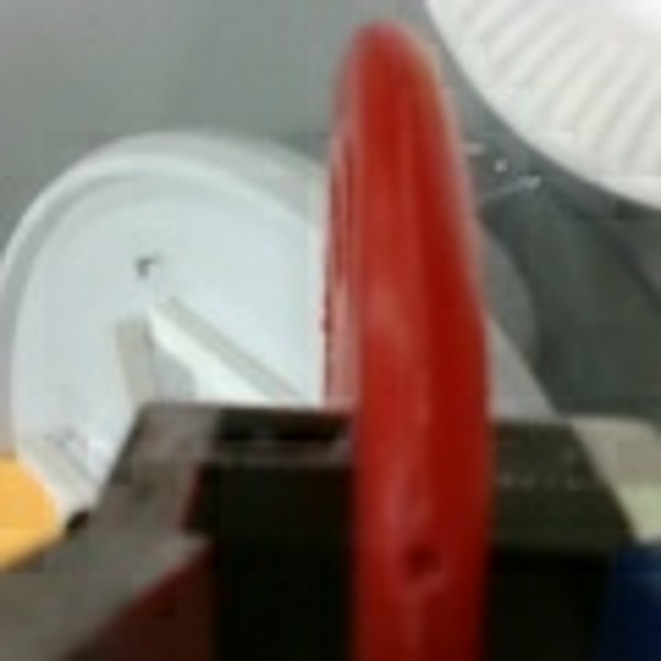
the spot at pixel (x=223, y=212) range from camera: 214mm.
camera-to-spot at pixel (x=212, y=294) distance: 231mm.
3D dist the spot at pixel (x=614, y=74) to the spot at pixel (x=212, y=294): 120mm.
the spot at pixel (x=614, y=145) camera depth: 214mm.
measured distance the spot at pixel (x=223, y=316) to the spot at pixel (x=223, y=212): 30mm.
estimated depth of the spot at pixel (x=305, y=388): 213mm.
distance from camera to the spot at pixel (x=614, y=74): 217mm.
